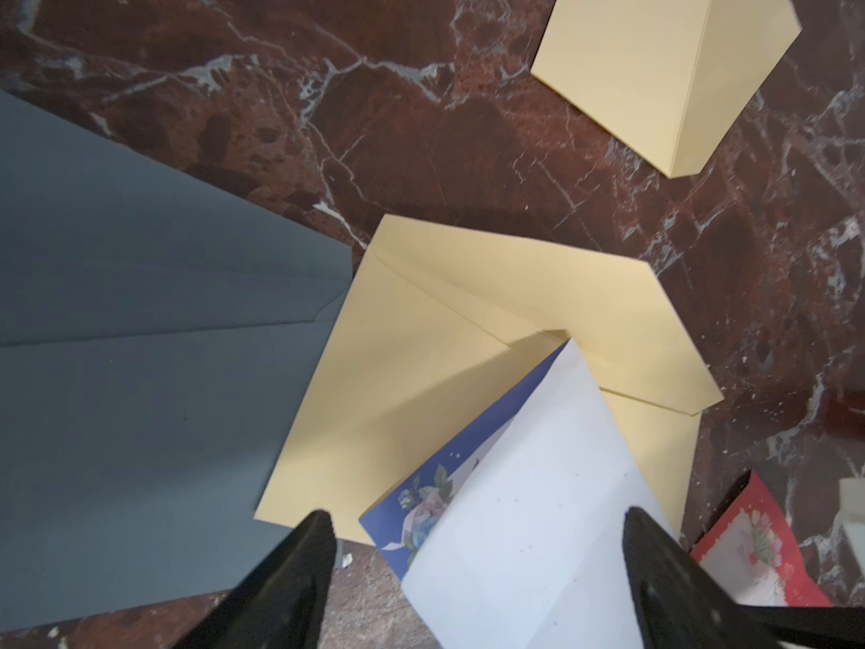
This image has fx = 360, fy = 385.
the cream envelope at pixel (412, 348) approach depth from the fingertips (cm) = 8
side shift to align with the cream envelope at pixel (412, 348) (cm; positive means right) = -3
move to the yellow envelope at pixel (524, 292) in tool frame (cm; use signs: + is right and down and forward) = [2, -2, 11]
